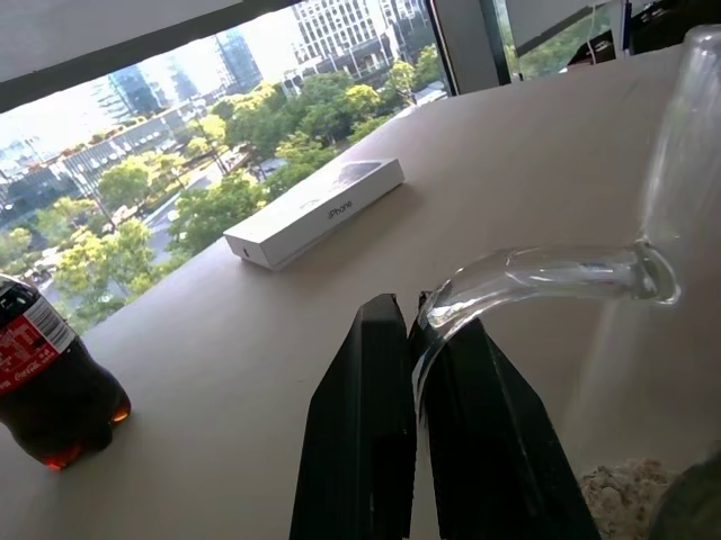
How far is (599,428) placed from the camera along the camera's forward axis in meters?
0.145

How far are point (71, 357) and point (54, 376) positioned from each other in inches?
0.50

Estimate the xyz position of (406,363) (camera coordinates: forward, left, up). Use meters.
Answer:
(0.071, -0.007, -0.015)

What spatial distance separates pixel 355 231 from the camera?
38.9 centimetres

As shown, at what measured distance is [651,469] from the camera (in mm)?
130

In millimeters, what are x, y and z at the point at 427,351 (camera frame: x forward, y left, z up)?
(77, -11, -14)

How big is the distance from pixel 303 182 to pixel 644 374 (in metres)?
0.429

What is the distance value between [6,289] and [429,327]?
0.832ft

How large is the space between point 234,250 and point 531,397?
42.2cm

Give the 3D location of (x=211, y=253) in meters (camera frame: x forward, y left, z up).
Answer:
(0.504, 0.173, 0.020)

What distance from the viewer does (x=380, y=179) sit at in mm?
435

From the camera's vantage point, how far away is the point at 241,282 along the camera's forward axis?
397mm

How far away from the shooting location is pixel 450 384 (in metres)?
0.068

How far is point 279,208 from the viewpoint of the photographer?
45.8cm

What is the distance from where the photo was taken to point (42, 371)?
0.240m

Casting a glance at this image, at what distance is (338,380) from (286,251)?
336 mm

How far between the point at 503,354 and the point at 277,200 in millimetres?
442

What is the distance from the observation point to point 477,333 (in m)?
0.076
